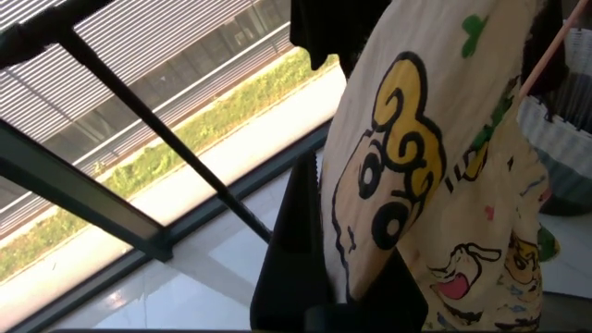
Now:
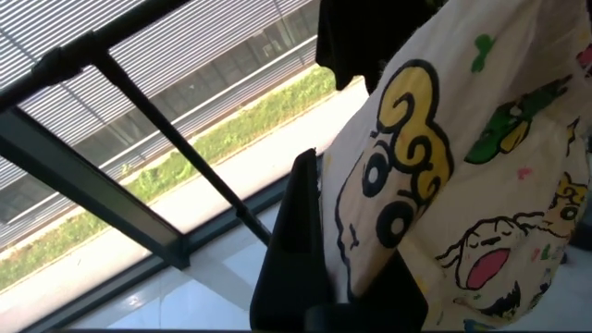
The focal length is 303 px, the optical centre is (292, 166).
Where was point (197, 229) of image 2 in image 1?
[178, 221]
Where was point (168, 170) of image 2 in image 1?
[144, 166]
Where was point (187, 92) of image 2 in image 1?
[158, 84]
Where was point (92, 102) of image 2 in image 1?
[56, 98]
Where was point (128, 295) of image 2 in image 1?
[109, 293]
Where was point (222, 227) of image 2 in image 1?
[203, 217]
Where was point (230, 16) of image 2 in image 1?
[199, 3]
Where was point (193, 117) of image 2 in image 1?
[167, 110]
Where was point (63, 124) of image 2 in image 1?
[26, 121]
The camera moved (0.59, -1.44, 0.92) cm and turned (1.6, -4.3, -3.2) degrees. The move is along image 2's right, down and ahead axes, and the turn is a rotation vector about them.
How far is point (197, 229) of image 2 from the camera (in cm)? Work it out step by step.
Match in image 1: (178, 221)
Lens distortion: small
With the camera's turn undone = (178, 221) rotated by (-1.6, 4.3, 3.2) degrees = (200, 223)
Parallax in y = 223 - 229 = -6 px, too small to triangulate
Depth by eye ~ 133.5 cm
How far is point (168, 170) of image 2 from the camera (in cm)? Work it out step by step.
Match in image 1: (144, 166)
Lens distortion: small
With the camera's turn undone = (144, 166) rotated by (-1.6, 4.3, 3.2) degrees = (171, 167)
Parallax in x = 171 - 168 = 3 px, too small to triangulate
Depth by eye ~ 123.4 cm
